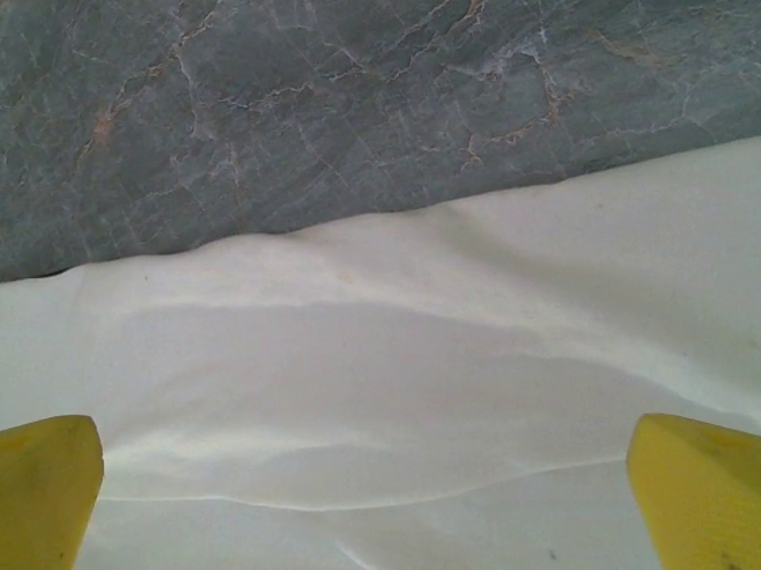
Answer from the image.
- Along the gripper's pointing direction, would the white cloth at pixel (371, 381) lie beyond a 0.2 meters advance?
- No.
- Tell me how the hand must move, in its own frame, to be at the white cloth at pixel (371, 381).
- 0.003 meters right / 0.075 meters down / 0.102 meters forward.
